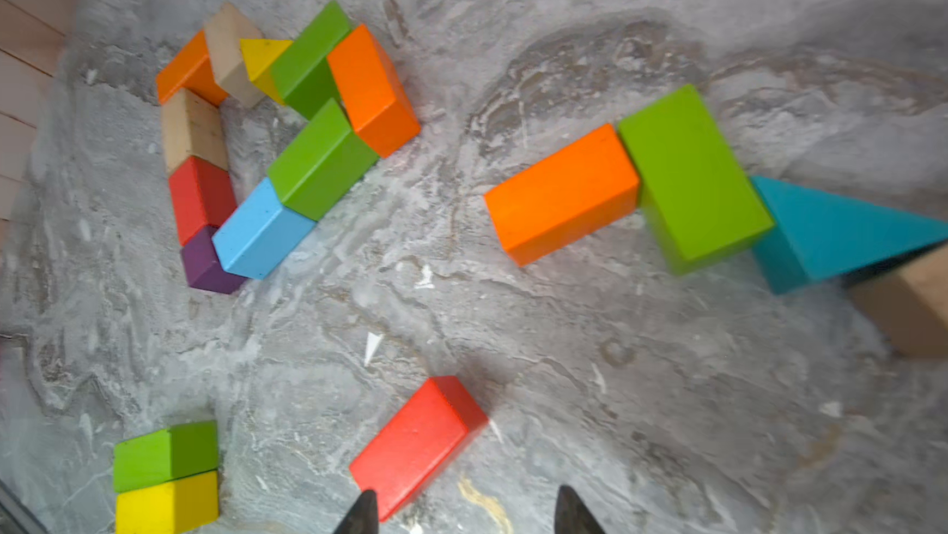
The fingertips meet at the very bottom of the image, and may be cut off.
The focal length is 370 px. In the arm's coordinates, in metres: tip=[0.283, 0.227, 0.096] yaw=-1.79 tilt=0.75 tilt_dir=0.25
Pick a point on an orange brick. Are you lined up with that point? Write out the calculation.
Orange brick: pixel (572, 193)
Spot straight below the gripper: (541, 452)
Offset right in the image ≈ 0.023 m
Offset up in the image ≈ 0.103 m
Image right, in the arm's axes = (cos(yaw), sin(yaw)) = (cos(-1.79), sin(-1.79)) = (-0.217, -0.976)
Image up, in the arm's axes = (-sin(yaw), cos(yaw)) = (0.976, -0.217)
Move = offset right * image right + offset up * image up = 0.023 * (-0.217, -0.976) + 0.103 * (0.976, -0.217) = (0.096, -0.045) m
Goal = tip + move = (0.283, 0.227) + (0.096, -0.045) = (0.379, 0.182) m
Distance to move = sqrt(0.096^2 + (-0.045)^2) = 0.106 m
Lined up (within 0.02 m)? 0.106 >= 0.02, so no
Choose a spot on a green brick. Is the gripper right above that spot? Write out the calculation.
Green brick: pixel (161, 457)
Spot straight below the gripper: (541, 452)
Offset right in the image ≈ -0.229 m
Offset up in the image ≈ -0.015 m
Image right, in the arm's axes = (cos(yaw), sin(yaw)) = (cos(-1.79), sin(-1.79)) = (-0.217, -0.976)
Image up, in the arm's axes = (-sin(yaw), cos(yaw)) = (0.976, -0.217)
Move = offset right * image right + offset up * image up = -0.229 * (-0.217, -0.976) + (-0.015) * (0.976, -0.217) = (0.035, 0.227) m
Goal = tip + move = (0.283, 0.227) + (0.035, 0.227) = (0.318, 0.454) m
Distance to move = sqrt(0.035^2 + 0.227^2) = 0.230 m
Lined up (within 0.02 m)? 0.230 >= 0.02, so no
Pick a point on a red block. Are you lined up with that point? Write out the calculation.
Red block: pixel (437, 423)
Spot straight below the gripper: (541, 452)
Offset right in the image ≈ -0.039 m
Offset up in the image ≈ 0.013 m
Image right, in the arm's axes = (cos(yaw), sin(yaw)) = (cos(-1.79), sin(-1.79)) = (-0.217, -0.976)
Image up, in the arm's axes = (-sin(yaw), cos(yaw)) = (0.976, -0.217)
Move = offset right * image right + offset up * image up = -0.039 * (-0.217, -0.976) + 0.013 * (0.976, -0.217) = (0.021, 0.035) m
Goal = tip + move = (0.283, 0.227) + (0.021, 0.035) = (0.304, 0.262) m
Distance to move = sqrt(0.021^2 + 0.035^2) = 0.041 m
Lined up (within 0.02 m)? 0.041 >= 0.02, so no
